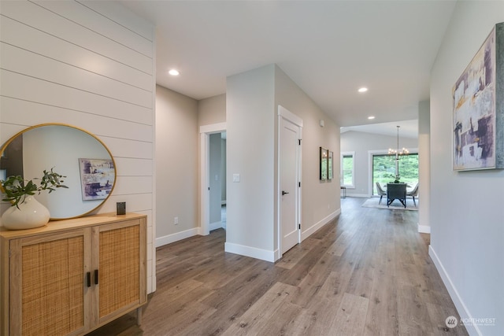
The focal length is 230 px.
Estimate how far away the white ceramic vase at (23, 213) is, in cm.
133.8
